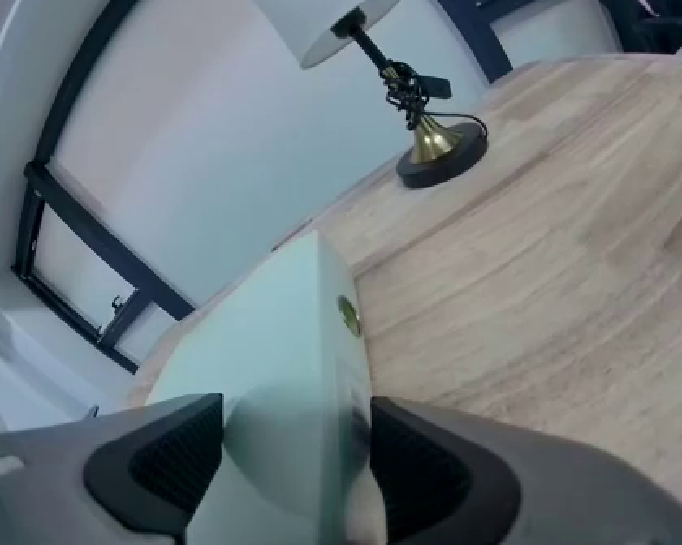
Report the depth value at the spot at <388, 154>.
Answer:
Approximately 30.8 in.
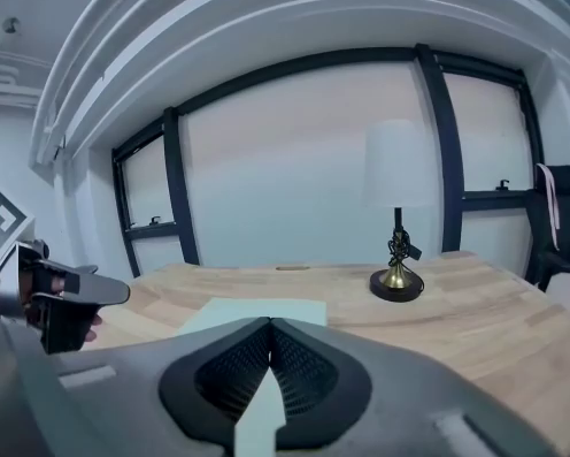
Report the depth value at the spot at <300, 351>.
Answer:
Approximately 2.9 in.
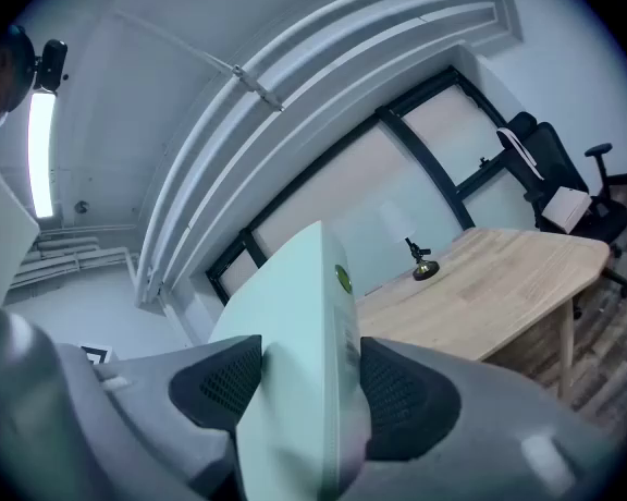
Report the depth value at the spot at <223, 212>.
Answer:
Approximately 51.3 in.
